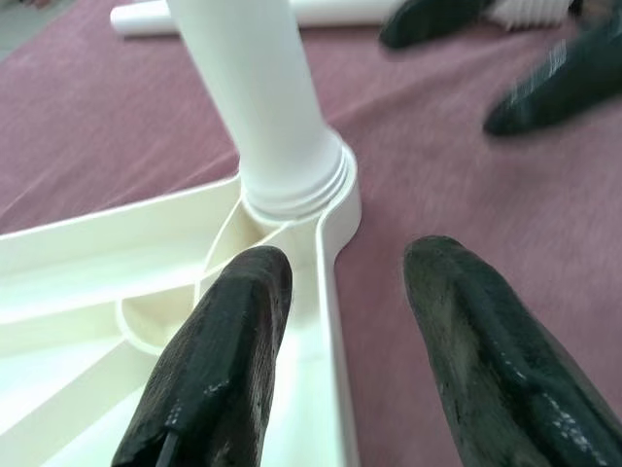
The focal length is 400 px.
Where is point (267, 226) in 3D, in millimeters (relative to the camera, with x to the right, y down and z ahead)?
(-20, -3, 171)

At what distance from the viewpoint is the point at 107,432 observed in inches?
6.22

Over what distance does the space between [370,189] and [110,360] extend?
0.136 metres

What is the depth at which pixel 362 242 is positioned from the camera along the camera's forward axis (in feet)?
0.588

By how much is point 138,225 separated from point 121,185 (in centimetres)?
6.2

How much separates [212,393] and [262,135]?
0.352 feet

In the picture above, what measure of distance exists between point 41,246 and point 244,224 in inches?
5.06

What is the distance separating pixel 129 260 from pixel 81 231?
3.0 centimetres

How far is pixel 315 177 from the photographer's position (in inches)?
6.27

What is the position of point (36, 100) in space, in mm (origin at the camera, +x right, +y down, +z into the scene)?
(-259, -123, 367)

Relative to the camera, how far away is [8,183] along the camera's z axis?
29.2 cm

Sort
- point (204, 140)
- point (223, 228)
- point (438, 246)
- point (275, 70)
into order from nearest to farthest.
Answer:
point (438, 246)
point (275, 70)
point (223, 228)
point (204, 140)

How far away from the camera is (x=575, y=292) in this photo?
14.1cm

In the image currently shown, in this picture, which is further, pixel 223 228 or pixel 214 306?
pixel 223 228

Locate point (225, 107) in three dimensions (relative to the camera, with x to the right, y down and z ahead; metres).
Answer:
(-0.031, -0.044, 0.139)

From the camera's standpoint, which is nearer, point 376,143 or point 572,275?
point 572,275

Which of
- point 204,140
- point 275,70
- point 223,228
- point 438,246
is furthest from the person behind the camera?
point 204,140

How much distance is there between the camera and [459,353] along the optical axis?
6.8cm

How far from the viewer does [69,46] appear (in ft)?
1.394

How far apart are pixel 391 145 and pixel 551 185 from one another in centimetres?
7.7

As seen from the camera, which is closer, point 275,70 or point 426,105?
point 275,70

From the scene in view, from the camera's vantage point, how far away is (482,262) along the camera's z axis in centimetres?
7.9

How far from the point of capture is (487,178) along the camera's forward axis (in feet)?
0.582
